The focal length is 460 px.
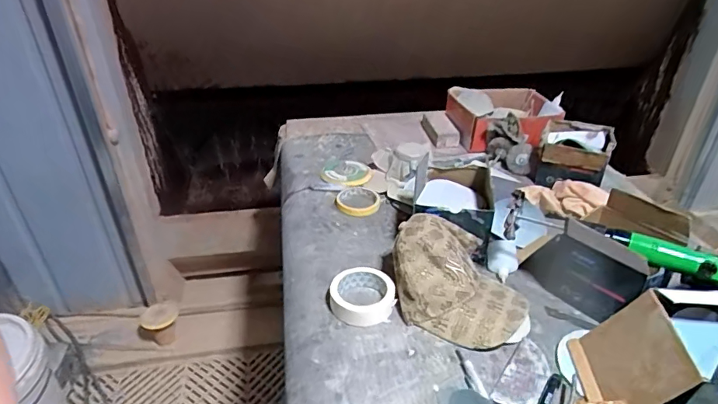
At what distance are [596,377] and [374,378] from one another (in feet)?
0.993

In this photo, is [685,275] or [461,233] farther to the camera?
[461,233]

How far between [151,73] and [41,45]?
0.345 meters

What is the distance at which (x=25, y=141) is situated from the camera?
1.333 metres

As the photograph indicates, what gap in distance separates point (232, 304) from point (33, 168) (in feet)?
2.615

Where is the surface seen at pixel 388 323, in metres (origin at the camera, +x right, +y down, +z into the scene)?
(0.044, 0.184, 0.702)

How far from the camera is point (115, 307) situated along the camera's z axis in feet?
5.407

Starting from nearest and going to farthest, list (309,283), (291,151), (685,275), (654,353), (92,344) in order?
1. (654,353)
2. (685,275)
3. (309,283)
4. (291,151)
5. (92,344)

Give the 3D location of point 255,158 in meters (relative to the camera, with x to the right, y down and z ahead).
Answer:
(-0.424, -0.180, 1.894)

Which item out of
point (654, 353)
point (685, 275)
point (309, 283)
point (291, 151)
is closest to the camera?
point (654, 353)

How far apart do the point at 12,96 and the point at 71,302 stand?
0.727 m

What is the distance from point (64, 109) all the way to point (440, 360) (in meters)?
1.247

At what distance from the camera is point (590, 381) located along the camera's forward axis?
628 millimetres

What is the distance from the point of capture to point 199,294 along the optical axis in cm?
183.0

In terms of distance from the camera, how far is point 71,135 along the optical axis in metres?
1.341

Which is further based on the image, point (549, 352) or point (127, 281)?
point (127, 281)

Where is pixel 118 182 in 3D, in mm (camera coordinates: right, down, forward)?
(-750, -59, 1443)

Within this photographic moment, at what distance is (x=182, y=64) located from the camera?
163.1 cm

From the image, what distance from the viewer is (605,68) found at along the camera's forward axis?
1.700 metres

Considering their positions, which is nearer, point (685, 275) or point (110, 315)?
point (685, 275)

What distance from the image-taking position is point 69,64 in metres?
1.234

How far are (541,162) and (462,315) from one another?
49.8 centimetres

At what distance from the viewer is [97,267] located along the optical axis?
62.08 inches
